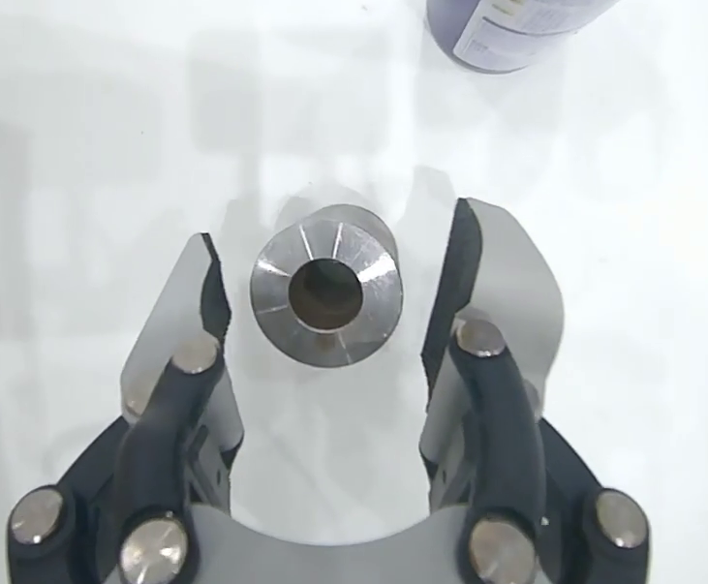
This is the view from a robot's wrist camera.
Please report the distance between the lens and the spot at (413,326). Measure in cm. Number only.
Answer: 53.0
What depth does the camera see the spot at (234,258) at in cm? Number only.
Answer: 51.4
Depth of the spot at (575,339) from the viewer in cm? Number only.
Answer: 53.2
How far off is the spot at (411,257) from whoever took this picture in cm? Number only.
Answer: 51.4
